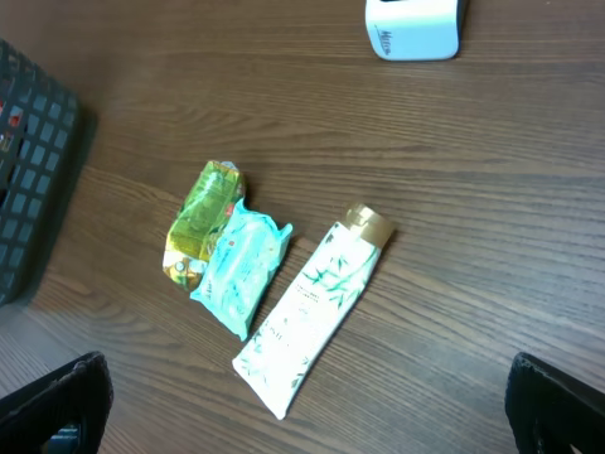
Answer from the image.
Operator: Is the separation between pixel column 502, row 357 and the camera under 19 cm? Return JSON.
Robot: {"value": false}
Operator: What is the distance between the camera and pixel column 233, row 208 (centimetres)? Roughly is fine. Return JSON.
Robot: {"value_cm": 45}
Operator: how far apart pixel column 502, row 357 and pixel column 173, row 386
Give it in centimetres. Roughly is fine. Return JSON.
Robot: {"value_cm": 34}
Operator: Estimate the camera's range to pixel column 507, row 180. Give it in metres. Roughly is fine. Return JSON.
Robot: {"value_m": 0.36}
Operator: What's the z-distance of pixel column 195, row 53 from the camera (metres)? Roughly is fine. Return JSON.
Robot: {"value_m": 0.61}
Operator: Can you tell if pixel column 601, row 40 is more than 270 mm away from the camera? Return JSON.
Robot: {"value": true}
